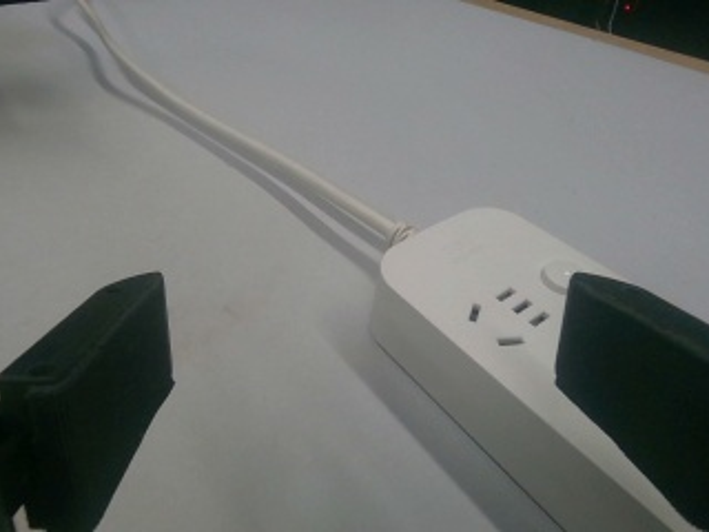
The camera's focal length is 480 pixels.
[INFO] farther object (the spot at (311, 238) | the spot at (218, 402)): spot at (311, 238)
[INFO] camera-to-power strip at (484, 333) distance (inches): 5.7
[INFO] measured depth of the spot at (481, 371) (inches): 5.4
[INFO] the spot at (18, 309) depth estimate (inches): 6.9
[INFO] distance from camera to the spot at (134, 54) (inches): 14.7
